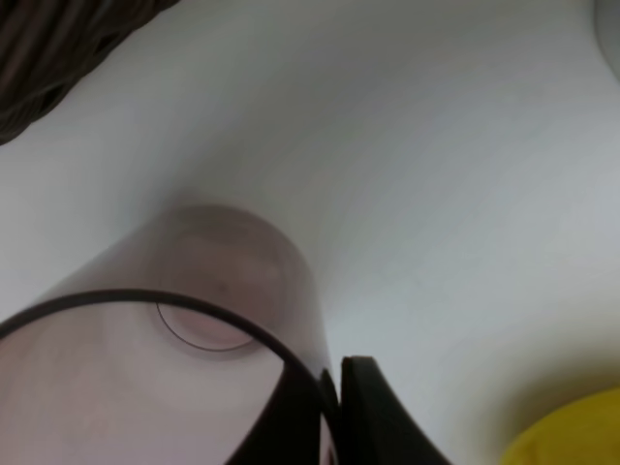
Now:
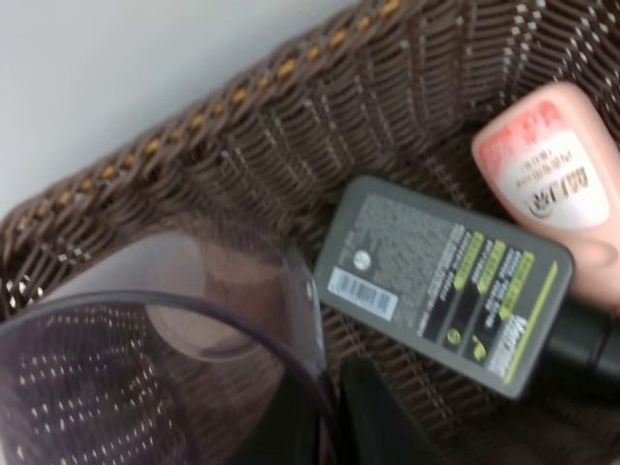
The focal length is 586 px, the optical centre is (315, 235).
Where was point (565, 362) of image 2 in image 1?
out of view
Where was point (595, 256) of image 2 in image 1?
out of view
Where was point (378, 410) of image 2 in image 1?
on the gripper
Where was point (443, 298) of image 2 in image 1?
out of view
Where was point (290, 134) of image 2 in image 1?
out of view
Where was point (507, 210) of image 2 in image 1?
out of view
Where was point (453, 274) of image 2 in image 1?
out of view
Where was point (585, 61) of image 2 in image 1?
out of view
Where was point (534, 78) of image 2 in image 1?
out of view
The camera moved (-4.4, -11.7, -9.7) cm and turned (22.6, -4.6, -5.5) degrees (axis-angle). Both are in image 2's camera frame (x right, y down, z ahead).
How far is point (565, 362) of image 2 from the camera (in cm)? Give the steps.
In image 1: out of view, so can't triangulate
Depth by eye ~ 23.4 cm
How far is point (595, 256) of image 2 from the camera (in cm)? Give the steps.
In image 1: out of view, so can't triangulate
Depth by eye ~ 24.9 cm
